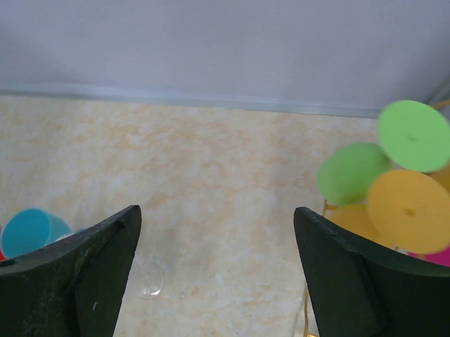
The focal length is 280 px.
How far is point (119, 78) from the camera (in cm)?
69.2
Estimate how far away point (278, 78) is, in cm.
62.1
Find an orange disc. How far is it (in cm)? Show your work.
Position in the image: (408, 205)
Endpoints: (408, 170), (408, 250)
Span in pixels = 250 - 170 = 80 px
Actual span: about 7.2 cm
Distance from the camera = focal length * actual span / span in pixels = 280 * 7.2 / 80 = 25.2 cm
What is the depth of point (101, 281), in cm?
9.7
